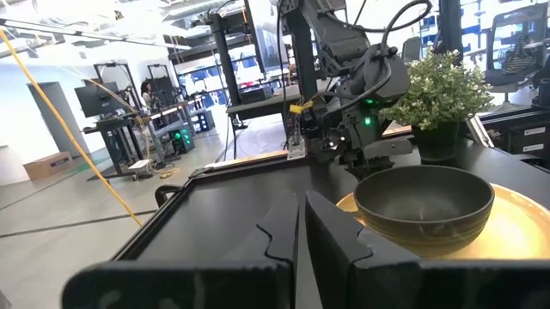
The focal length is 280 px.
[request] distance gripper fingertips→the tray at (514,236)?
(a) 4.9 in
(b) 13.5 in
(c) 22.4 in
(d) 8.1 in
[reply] (b)
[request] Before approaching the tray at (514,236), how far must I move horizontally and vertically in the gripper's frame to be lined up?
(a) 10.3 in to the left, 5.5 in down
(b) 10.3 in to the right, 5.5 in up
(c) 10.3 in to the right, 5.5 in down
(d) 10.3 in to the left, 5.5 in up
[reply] (c)
